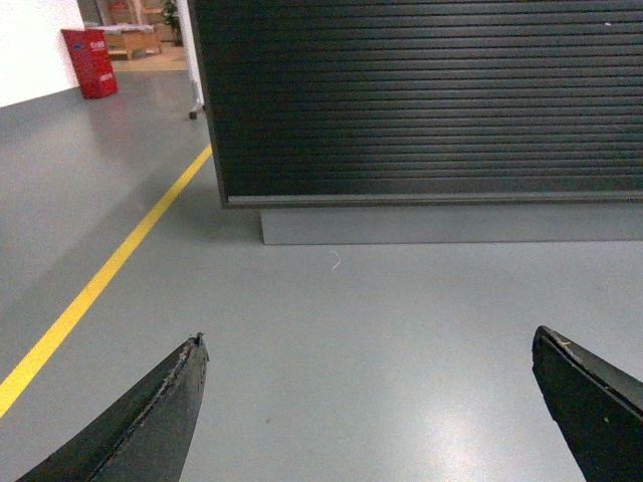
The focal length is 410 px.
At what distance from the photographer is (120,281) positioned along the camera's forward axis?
107.4cm

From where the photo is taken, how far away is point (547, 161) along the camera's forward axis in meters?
1.037

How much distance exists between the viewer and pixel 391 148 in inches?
40.43

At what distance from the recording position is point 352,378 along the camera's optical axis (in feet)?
2.628

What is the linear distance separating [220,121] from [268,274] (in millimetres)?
416

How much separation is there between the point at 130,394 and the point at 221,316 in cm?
91.4

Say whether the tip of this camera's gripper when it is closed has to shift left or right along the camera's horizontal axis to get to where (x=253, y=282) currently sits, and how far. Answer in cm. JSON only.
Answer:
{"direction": "left", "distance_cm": 21.5}

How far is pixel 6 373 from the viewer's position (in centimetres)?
81.5

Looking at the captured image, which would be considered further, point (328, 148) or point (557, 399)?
point (328, 148)

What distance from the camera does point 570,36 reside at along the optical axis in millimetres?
896

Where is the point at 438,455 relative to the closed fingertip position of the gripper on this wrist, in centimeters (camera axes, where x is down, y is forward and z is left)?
(32.3, 56.6, -16.9)

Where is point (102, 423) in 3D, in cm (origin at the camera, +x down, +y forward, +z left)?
(3.2, 7.2, 4.1)

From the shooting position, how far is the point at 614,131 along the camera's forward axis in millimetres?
998

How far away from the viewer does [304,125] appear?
1.003 m

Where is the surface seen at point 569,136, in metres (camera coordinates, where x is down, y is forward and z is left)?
(-0.283, 1.004, -0.596)

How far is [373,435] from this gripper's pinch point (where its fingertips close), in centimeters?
67.3

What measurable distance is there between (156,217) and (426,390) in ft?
3.523

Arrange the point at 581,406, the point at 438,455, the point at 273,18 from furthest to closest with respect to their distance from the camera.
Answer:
1. the point at 273,18
2. the point at 438,455
3. the point at 581,406

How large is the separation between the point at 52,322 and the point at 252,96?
2.352 feet

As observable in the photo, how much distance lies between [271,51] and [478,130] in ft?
1.747

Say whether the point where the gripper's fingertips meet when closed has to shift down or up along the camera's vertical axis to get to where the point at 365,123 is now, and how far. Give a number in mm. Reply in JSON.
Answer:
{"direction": "up", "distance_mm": 334}

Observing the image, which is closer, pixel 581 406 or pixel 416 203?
pixel 581 406

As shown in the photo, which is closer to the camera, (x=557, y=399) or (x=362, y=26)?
(x=557, y=399)

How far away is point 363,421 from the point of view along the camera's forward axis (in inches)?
28.36

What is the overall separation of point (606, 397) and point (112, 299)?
3.677 ft

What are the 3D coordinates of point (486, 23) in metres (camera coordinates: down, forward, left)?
(-0.499, 0.886, -0.343)

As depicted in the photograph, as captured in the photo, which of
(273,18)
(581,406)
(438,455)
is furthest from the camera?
(273,18)
